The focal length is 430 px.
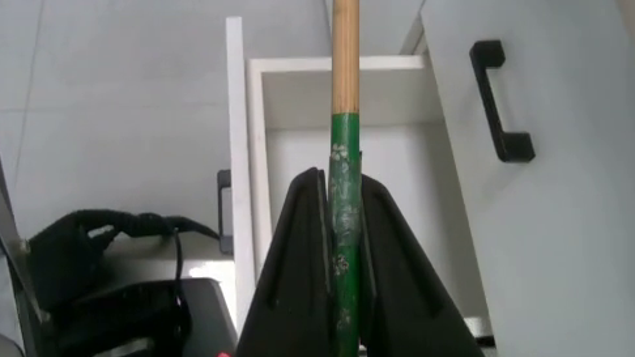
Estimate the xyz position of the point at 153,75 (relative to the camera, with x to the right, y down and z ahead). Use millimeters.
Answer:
(-422, -265, 1088)

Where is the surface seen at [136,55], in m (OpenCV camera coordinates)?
(-0.475, -0.321, 1.110)

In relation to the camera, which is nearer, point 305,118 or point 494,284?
point 494,284

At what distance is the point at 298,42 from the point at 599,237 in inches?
38.78

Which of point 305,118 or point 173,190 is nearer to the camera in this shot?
point 305,118

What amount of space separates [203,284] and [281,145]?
27.5 cm

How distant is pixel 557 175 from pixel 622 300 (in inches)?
3.26

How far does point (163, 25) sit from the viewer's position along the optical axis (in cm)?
114.4

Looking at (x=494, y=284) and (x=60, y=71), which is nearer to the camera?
(x=494, y=284)

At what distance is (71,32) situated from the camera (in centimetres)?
113.1

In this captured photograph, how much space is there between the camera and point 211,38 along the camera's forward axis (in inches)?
44.53

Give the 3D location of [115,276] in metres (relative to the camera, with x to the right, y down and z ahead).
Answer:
(-0.331, 0.161, 0.676)

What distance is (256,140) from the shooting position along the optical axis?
0.472 m

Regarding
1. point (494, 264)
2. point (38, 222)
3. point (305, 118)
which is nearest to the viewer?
point (494, 264)

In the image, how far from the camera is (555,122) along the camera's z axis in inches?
10.78

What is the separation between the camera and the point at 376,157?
63.1cm

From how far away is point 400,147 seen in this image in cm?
64.0

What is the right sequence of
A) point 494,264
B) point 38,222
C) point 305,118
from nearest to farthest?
point 494,264 → point 305,118 → point 38,222

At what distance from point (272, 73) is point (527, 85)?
0.299m

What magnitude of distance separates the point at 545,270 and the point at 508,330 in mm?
72

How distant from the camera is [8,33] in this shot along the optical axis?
112.3 cm

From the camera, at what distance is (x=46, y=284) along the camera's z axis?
2.026 ft

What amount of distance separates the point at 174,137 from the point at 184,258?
0.415m
